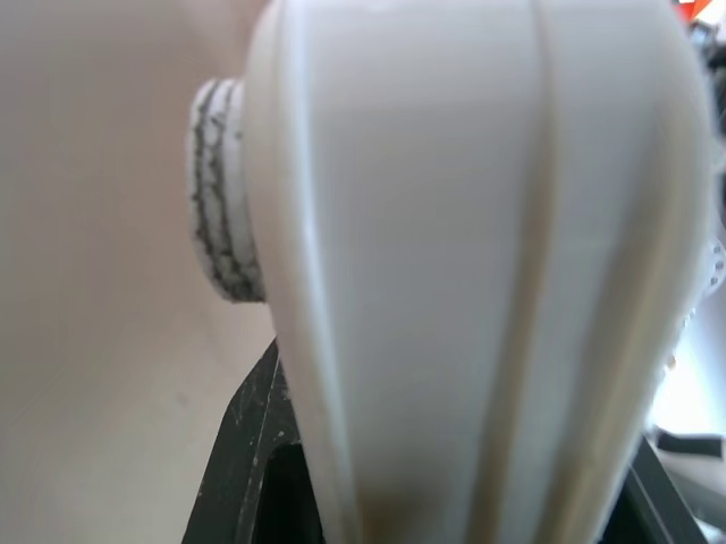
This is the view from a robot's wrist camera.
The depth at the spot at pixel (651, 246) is 53 millimeters.
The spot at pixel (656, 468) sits 64 millimeters from the camera.
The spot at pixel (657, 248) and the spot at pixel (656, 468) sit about 34 millimeters from each other.
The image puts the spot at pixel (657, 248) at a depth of 53 millimeters.
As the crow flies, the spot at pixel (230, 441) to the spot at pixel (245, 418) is 4 millimeters.
